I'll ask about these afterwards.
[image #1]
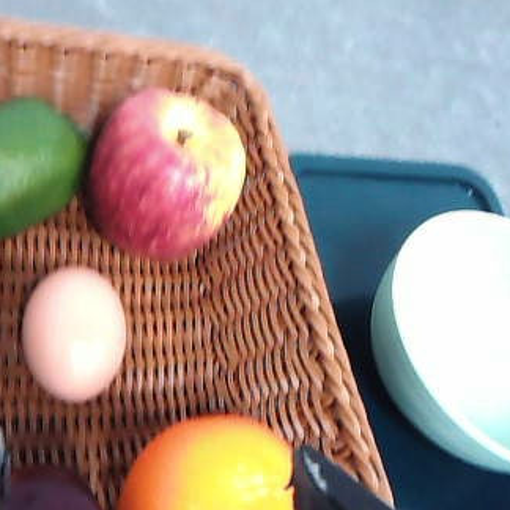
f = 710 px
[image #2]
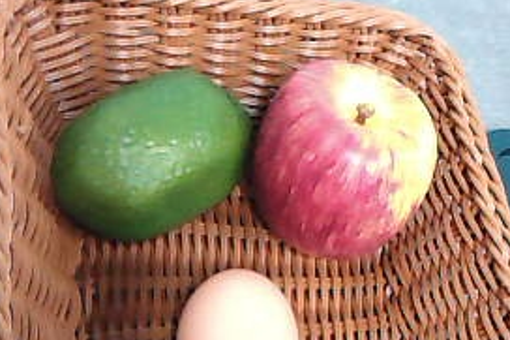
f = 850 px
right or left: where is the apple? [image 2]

Right

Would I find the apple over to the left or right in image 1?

Left

